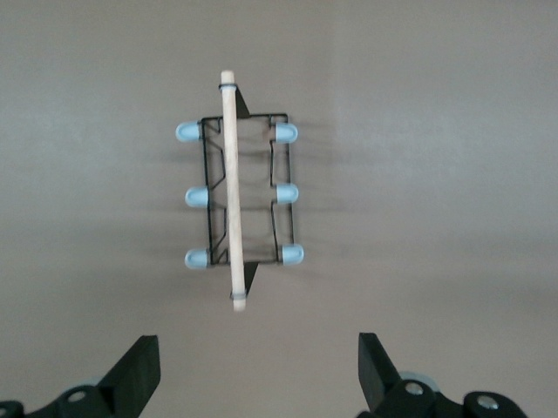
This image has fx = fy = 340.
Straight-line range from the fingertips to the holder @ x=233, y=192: 0.205 metres.
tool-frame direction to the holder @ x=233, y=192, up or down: Up.
